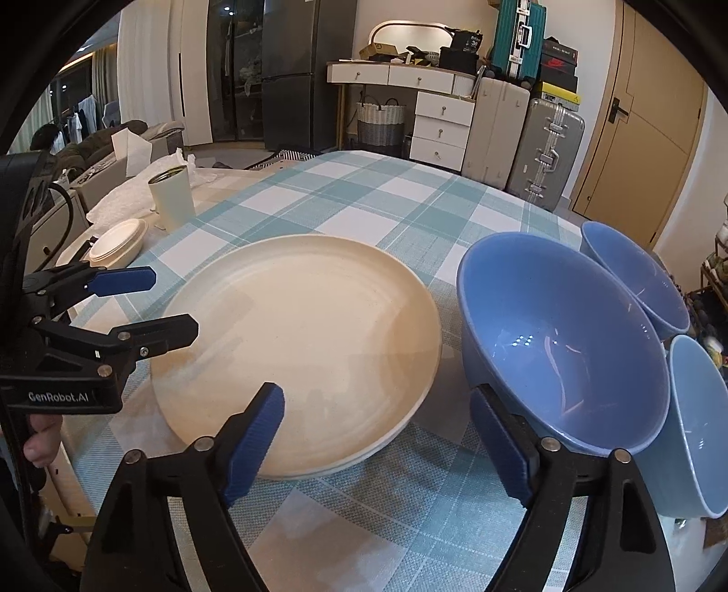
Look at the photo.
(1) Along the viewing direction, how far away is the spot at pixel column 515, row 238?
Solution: Roughly 200 mm
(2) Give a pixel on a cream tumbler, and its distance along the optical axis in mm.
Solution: column 172, row 196, 410 mm
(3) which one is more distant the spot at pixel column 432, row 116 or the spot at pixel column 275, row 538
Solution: The spot at pixel column 432, row 116
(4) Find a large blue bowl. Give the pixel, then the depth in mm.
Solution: column 563, row 346, 215 mm
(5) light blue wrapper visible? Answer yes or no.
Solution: No
